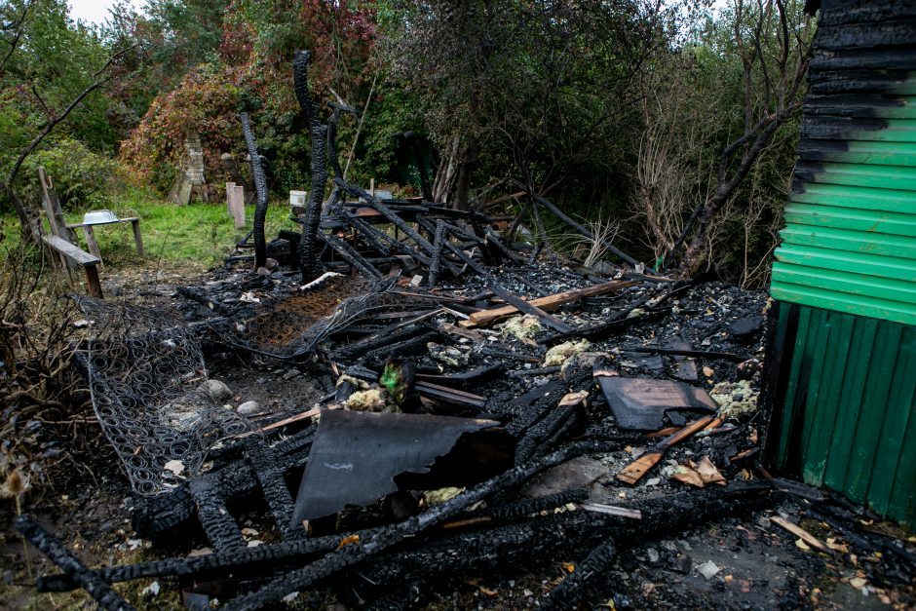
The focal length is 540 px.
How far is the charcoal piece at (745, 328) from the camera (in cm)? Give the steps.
Edges: (729, 330), (762, 321)
Real size: about 36.7 cm
Apparent size = sqrt((762 - 729)^2 + (330 - 321)^2) = 34 px
Depth = focal length * real size / apparent size = 540 * 36.7 / 34 = 582.9 cm
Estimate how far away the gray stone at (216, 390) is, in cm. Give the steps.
Edges: (206, 392), (232, 392)
Real size: about 22.0 cm
Apparent size = 232 - 206 = 26 px
Depth = focal length * real size / apparent size = 540 * 22.0 / 26 = 456.9 cm
